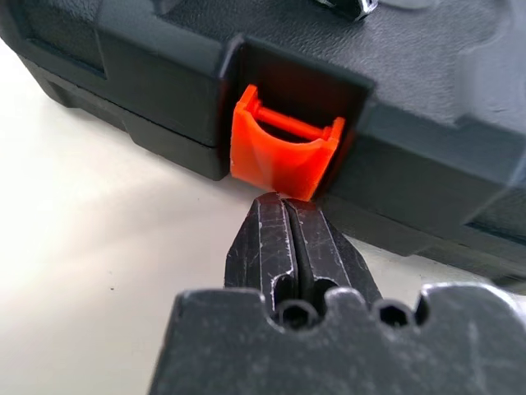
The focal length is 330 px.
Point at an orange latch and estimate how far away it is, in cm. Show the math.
Location: (283, 151)
Edges: (232, 127), (328, 163)
Size in pixels = sqrt((328 - 232)^2 + (163 - 127)^2) = 103 px
Physical size: about 2.6 cm
Depth = focal length * physical size / size in pixels = 330 * 2.6 / 103 = 8.3 cm
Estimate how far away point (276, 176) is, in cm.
9.1
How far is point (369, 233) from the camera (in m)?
0.110
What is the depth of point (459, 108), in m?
0.077
